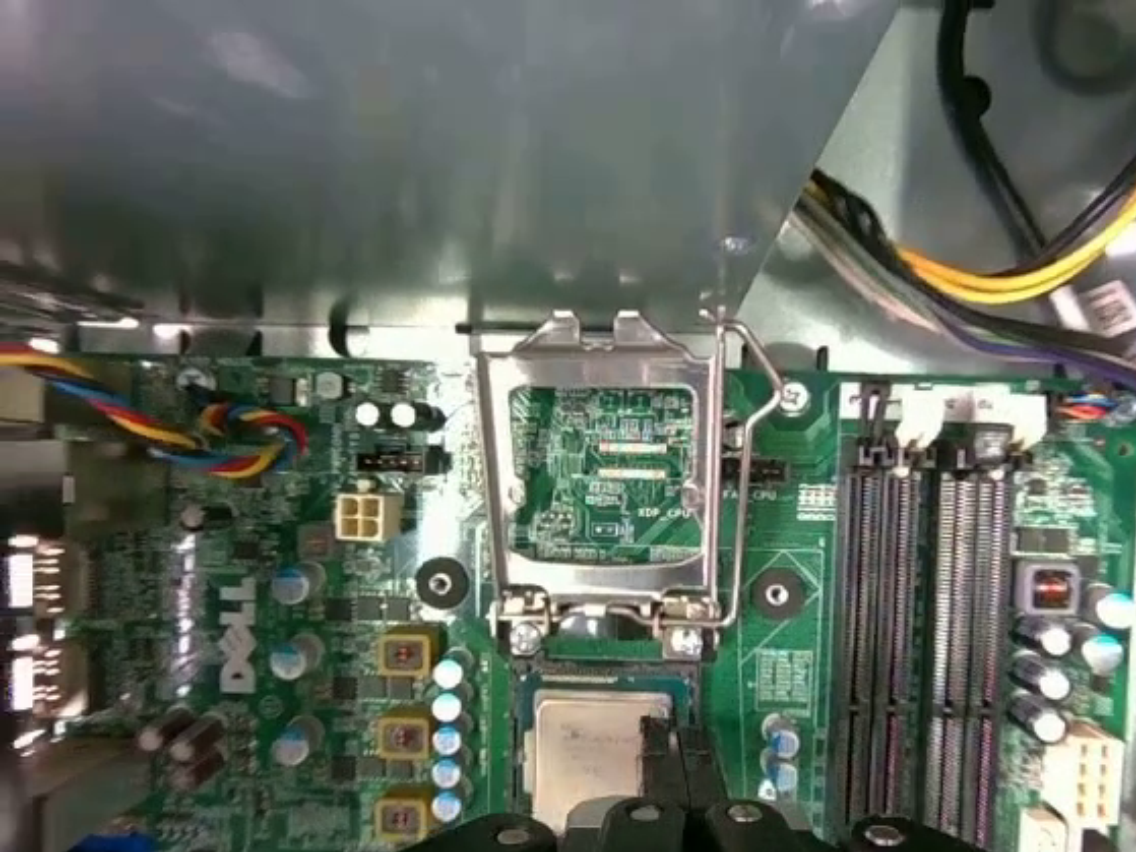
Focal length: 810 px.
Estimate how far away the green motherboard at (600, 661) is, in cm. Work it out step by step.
Physical size ≈ 22.7 cm
Opposite edges: (96, 661), (1122, 661)
Size in pixels = 1122 − 96 = 1026 px
Distance = focal length × physical size / size in pixels = 810 × 22.7 / 1026 = 17.9 cm
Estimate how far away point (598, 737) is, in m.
0.172
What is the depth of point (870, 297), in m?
0.175
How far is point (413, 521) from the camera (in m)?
0.179
